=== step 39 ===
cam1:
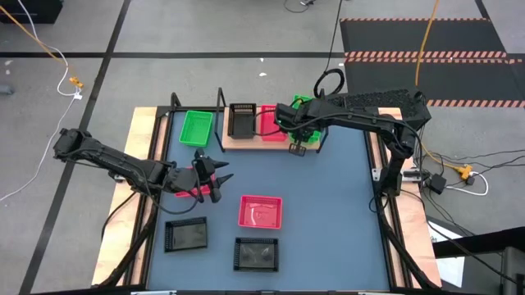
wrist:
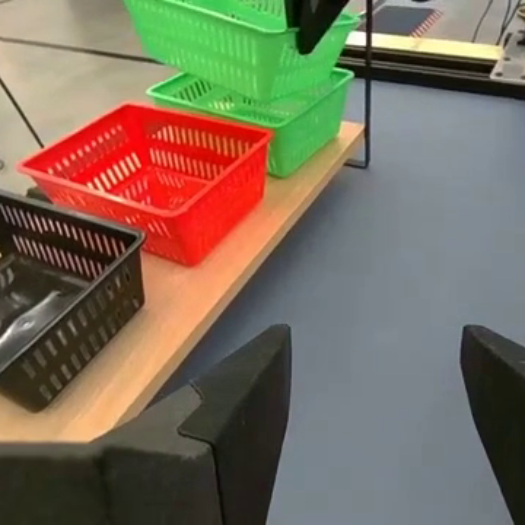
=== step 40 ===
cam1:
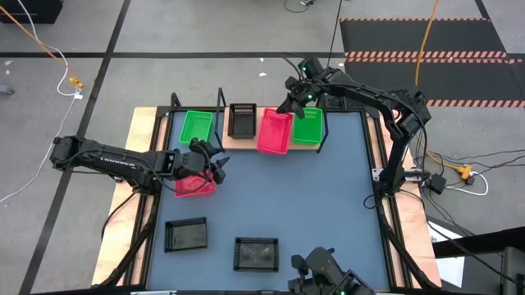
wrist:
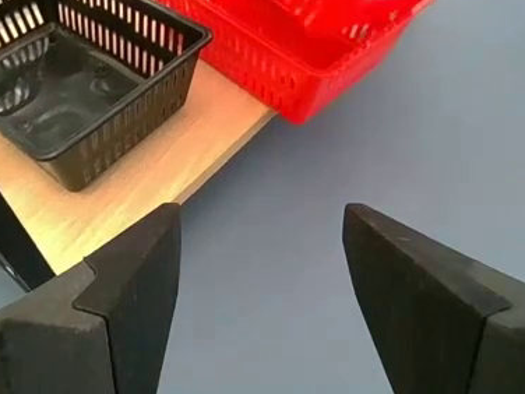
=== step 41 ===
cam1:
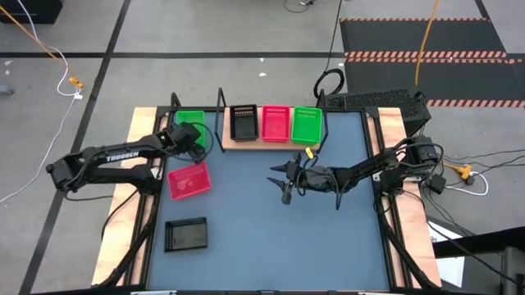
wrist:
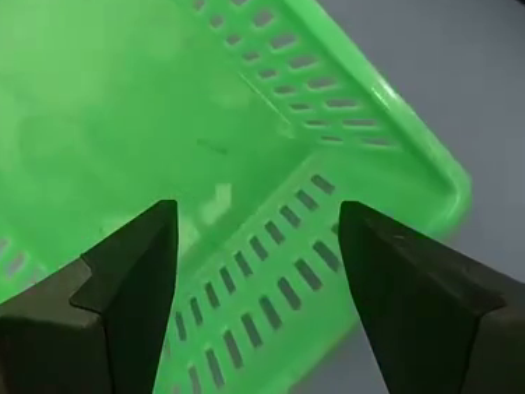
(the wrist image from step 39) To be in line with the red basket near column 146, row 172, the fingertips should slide eighteen centimetres to the left.
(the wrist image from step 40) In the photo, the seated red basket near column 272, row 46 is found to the right of the gripper.
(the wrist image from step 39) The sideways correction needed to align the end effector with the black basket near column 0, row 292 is twenty-four centimetres to the left.
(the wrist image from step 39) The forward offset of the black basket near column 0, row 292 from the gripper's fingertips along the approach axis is twenty centimetres.
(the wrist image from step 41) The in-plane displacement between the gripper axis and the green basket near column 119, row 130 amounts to five centimetres to the left and zero centimetres up.
